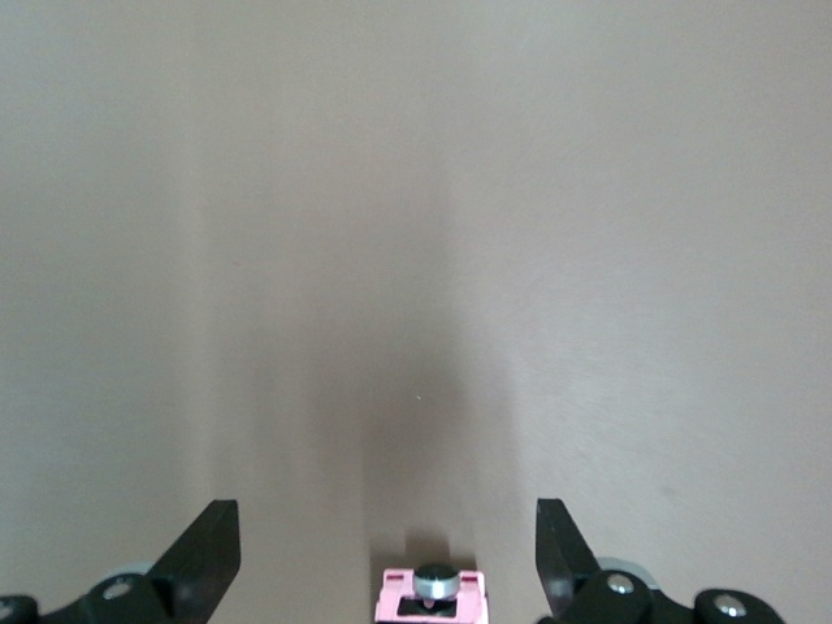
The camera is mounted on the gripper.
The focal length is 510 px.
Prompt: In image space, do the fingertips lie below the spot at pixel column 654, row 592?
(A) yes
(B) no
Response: B

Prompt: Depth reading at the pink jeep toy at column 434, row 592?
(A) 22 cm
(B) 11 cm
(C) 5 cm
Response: A

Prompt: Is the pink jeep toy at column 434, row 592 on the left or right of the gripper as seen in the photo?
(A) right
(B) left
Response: A

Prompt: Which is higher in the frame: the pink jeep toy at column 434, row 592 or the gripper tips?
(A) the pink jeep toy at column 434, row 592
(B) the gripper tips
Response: B

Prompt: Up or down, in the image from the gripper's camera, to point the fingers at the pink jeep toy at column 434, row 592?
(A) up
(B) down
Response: B

